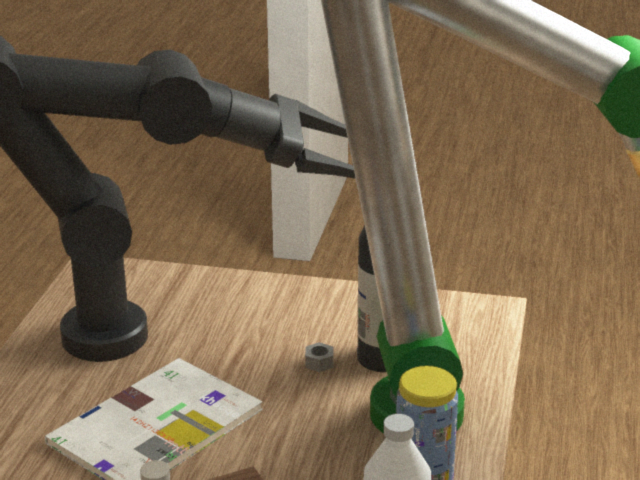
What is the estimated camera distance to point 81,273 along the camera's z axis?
1.75 meters

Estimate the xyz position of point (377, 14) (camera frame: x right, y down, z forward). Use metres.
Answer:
(0.061, -0.240, 1.379)

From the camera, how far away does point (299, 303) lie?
1.92 m

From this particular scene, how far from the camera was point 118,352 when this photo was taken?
1.79 meters

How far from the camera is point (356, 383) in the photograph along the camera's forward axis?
68.56 inches

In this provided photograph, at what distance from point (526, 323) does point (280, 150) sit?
5.345 ft

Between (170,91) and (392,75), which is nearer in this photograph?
(392,75)

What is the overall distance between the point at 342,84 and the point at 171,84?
0.925 ft

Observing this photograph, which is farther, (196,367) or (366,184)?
(196,367)

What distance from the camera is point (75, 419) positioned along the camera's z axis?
165.1 centimetres

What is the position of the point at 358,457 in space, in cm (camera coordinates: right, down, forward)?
(4.7, 26.8, 160.1)

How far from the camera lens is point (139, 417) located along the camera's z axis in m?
1.65

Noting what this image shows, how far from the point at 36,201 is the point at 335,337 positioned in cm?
215.1

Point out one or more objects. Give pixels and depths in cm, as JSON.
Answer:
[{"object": "book", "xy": [154, 422], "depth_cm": 164.5}]

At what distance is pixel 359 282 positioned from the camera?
1.73 meters

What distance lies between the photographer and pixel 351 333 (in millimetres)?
1851

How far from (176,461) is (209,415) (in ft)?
0.30

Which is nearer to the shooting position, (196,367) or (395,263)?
(395,263)
